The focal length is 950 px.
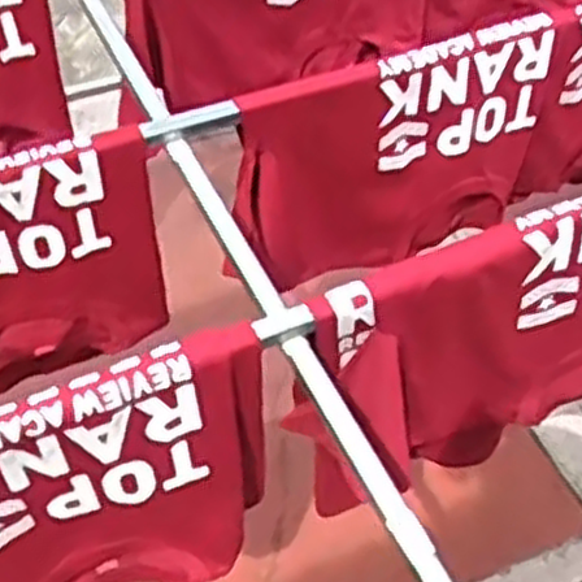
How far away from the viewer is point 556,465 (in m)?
1.625

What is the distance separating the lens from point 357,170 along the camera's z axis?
47.12 inches

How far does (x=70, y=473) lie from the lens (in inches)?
34.05

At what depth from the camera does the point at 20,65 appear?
4.336 ft

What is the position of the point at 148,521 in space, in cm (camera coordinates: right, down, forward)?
(-14.0, 22.8, 96.5)

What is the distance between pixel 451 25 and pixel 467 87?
1.687 feet

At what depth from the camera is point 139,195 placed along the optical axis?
1.062 metres

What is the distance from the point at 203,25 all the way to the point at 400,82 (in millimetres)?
387

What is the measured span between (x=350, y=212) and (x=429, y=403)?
0.302 m

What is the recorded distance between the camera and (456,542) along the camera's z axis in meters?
1.557

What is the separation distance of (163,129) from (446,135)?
0.383 metres

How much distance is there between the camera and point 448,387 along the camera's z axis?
41.39 inches

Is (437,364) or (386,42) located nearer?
(437,364)

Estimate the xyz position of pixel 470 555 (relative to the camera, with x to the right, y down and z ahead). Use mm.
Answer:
(295, 432, 1560)

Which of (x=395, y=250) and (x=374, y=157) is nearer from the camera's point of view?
(x=374, y=157)

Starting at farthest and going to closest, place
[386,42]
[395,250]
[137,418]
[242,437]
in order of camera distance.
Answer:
[386,42], [395,250], [242,437], [137,418]

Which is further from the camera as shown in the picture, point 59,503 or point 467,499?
point 467,499

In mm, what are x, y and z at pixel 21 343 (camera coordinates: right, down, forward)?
(-325, 63, 1178)

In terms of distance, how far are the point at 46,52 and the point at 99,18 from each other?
224 millimetres

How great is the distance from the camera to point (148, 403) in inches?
32.63

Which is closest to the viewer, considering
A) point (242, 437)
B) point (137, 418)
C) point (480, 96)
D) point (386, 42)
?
point (137, 418)

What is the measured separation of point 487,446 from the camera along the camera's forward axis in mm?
1243

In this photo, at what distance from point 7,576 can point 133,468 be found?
18.9 cm
